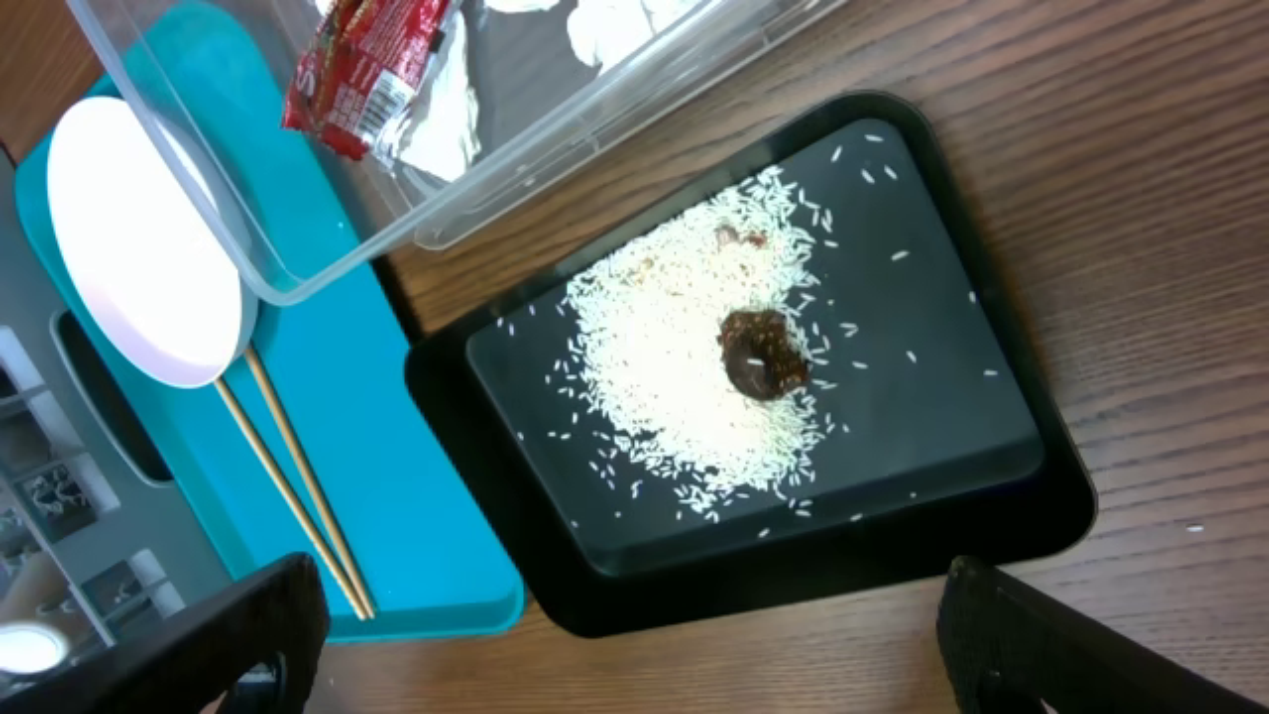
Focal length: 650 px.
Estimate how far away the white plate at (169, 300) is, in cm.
40.1
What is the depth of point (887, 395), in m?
0.28
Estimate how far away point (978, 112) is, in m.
0.23
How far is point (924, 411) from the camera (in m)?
0.28
